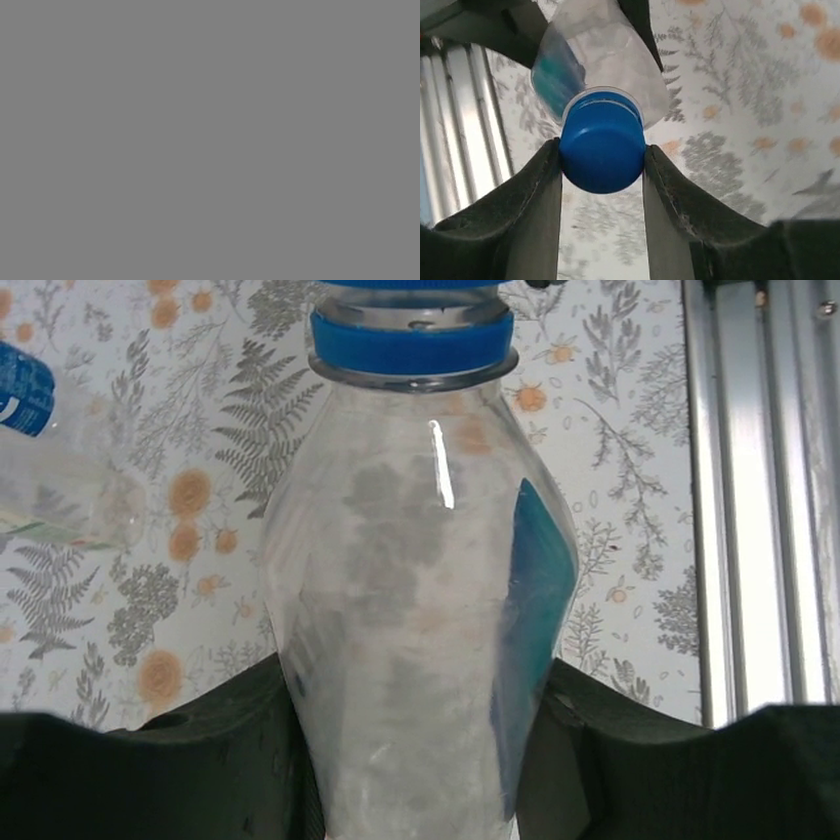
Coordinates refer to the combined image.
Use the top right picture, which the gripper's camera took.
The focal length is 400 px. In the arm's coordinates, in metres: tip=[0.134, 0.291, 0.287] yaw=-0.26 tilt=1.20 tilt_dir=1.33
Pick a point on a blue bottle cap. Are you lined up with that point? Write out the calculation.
Blue bottle cap: at (601, 147)
Going straight down, the gripper lands at: (605, 150)
Error right in the image ≈ 0.001 m
Error up in the image ≈ -0.002 m
Image right, in the arm's axes = (cos(yaw), sin(yaw)) = (cos(-0.26), sin(-0.26)) = (0.966, -0.257)
Image up, in the arm's axes = (-sin(yaw), cos(yaw)) = (0.257, 0.966)
Move = error right × image right + error up × image up = 0.001 × (0.966, -0.257) + (-0.002) × (0.257, 0.966) = (0.000, -0.002) m
New position = tip + move = (0.134, 0.291) + (0.000, -0.002) = (0.134, 0.289) m
Length of the move = √(0.000² + (-0.002)²) = 0.002 m
Lined up (within 0.02 m)? 0.002 < 0.02, so yes
